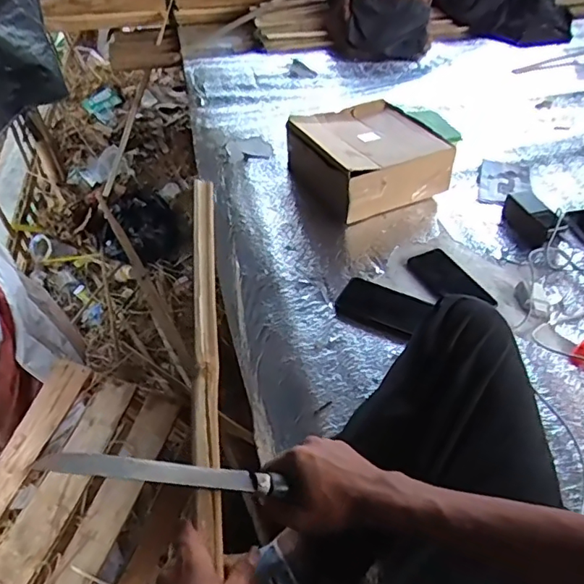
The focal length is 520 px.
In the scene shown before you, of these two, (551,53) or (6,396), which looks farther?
(551,53)

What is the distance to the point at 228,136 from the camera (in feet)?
4.045

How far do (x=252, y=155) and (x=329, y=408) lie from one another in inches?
25.54

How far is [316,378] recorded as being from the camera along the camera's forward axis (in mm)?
738

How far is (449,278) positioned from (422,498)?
50.0 cm

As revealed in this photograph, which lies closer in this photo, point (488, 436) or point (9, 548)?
point (488, 436)

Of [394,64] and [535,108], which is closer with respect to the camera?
[535,108]

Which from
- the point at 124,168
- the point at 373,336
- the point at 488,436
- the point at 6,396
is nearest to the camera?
the point at 488,436

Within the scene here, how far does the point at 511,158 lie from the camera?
1.166 m

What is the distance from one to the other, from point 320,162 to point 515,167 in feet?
1.534

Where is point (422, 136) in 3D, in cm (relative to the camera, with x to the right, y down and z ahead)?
(25.3, -30.2, 100.1)

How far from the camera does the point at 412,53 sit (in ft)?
4.994

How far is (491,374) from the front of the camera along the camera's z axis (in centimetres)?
58.6

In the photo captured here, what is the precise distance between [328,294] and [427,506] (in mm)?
461

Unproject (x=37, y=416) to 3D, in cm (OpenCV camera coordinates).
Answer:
(-48.1, 23.5, 97.4)

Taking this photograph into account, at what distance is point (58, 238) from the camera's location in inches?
70.05

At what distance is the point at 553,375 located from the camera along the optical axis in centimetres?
72.7

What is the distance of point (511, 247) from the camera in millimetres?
930

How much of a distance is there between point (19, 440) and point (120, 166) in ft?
4.155

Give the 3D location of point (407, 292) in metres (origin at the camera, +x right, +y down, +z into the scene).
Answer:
(0.188, 0.000, 0.836)

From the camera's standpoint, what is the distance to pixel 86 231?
1794mm

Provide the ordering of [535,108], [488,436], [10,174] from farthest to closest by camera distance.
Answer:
[10,174], [535,108], [488,436]

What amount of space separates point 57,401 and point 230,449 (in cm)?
37.6
